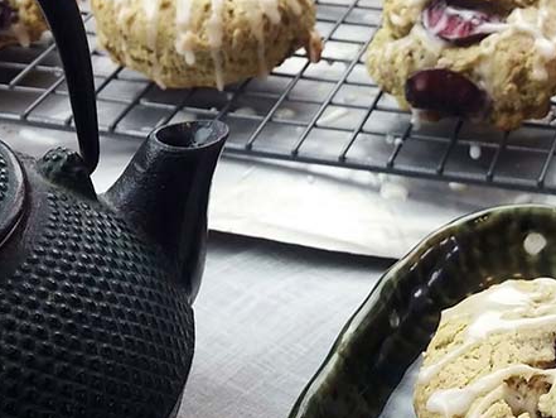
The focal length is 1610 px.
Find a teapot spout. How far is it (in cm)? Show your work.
Pixel: (173, 192)
Edges: (177, 124), (189, 299)
Span in pixels = √((189 − 177)² + (299 − 124)²) = 175 px
Actual span ≈ 3.8 cm
Depth = focal length × actual span / span in pixels = 1610 × 3.8 / 175 = 35.0 cm
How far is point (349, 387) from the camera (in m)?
0.367
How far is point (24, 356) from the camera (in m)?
0.308
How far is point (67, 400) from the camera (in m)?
0.311
